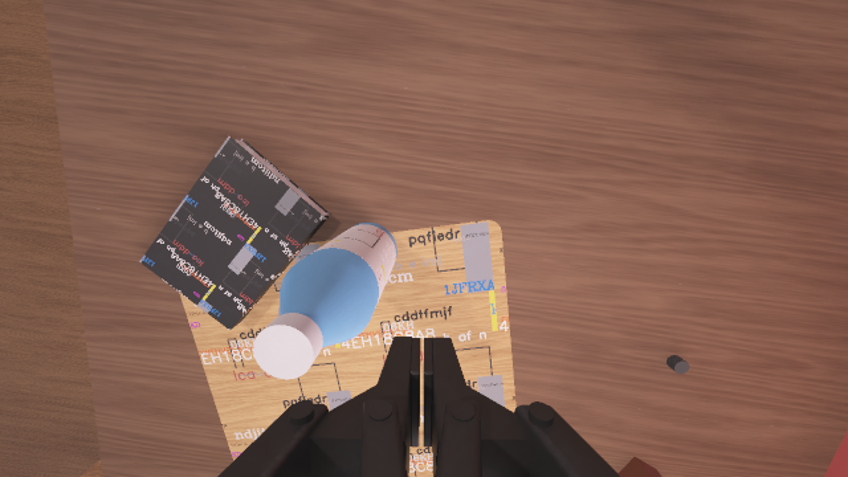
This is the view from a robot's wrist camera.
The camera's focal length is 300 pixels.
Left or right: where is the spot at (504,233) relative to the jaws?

Right

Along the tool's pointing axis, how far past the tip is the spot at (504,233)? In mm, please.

Roughly 252 mm

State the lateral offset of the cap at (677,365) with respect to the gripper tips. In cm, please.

30.1 cm to the right

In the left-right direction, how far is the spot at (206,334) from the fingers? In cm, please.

27.3 cm to the left

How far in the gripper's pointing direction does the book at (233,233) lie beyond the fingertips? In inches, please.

Roughly 9.4 in

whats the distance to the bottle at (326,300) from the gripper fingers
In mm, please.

Roughly 102 mm

